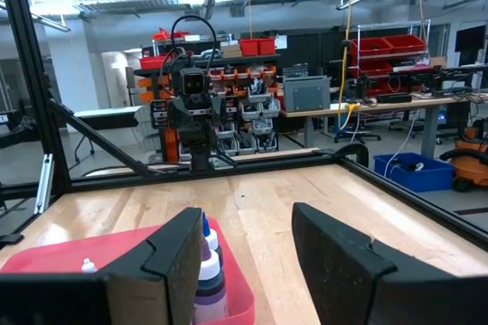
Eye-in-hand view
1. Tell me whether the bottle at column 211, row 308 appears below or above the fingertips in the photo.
Below
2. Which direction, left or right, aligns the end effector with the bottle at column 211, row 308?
Left
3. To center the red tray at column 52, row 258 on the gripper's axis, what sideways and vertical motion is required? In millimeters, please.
Left by 219 mm / down by 182 mm
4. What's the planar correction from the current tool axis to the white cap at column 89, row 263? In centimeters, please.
Left by 17.0 cm / down by 18.2 cm
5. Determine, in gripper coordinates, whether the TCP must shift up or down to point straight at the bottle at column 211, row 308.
Down
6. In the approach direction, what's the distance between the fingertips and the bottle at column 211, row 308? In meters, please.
0.097 m
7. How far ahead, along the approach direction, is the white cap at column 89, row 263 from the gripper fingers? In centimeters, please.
19.1 cm
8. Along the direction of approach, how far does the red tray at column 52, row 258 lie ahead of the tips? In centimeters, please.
19.8 cm
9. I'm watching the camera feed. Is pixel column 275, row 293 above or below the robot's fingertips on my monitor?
Below
